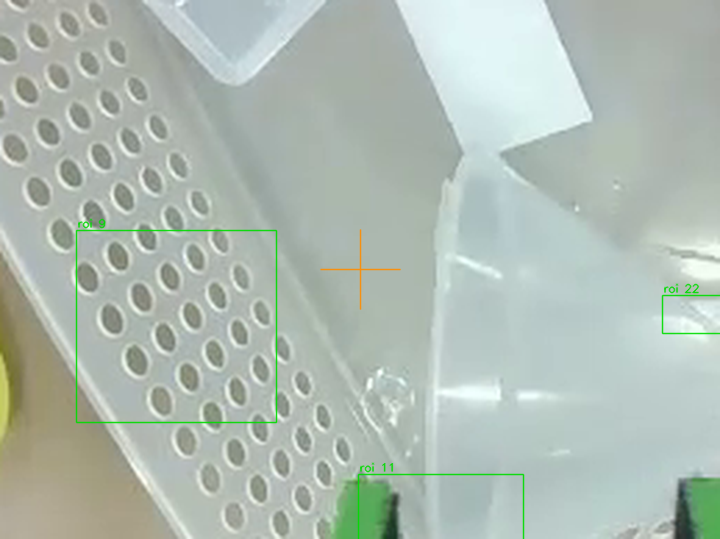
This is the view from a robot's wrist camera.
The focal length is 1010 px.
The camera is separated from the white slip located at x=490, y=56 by 24.7 cm.
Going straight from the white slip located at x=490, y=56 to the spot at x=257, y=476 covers 12.8 cm.
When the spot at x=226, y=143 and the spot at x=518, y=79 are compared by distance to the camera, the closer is the spot at x=518, y=79.
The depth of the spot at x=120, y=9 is 28.0 cm.
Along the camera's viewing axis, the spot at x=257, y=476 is 27.2 cm out.
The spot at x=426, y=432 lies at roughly 30.3 cm from the camera.
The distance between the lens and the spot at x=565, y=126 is 24.6 cm.
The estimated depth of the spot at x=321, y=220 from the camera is 28.9 cm.
